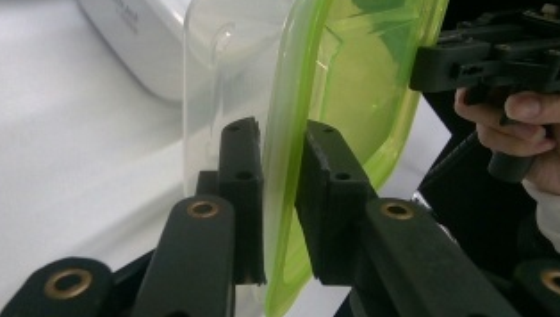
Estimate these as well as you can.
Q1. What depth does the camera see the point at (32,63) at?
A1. Approximately 20 centimeters.

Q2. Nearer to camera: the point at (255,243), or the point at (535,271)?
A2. The point at (535,271).

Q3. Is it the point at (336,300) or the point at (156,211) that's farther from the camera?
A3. The point at (336,300).

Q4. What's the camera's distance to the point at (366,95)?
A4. Approximately 20 centimeters.

